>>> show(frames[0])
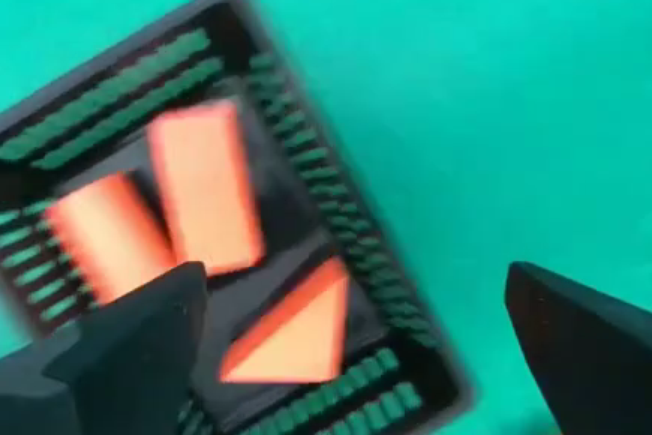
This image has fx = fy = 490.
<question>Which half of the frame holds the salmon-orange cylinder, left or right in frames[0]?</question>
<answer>Left.</answer>
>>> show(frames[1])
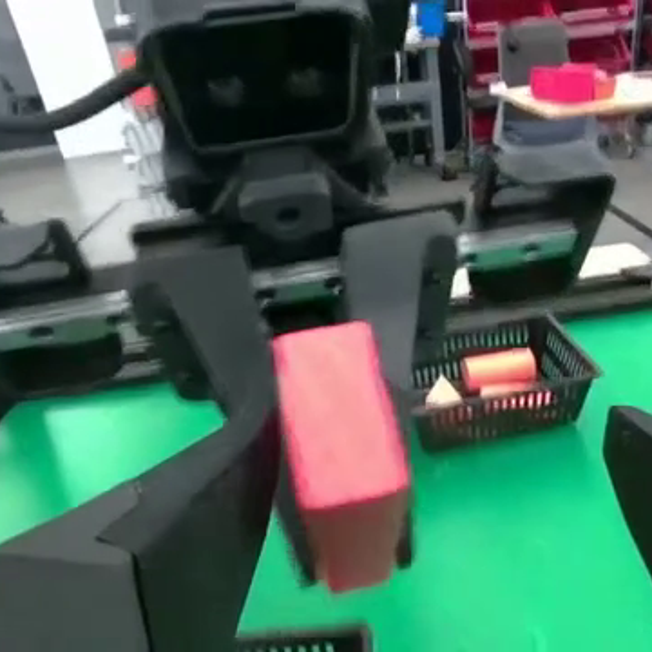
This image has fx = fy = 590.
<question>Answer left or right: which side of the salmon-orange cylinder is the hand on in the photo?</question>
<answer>Left.</answer>
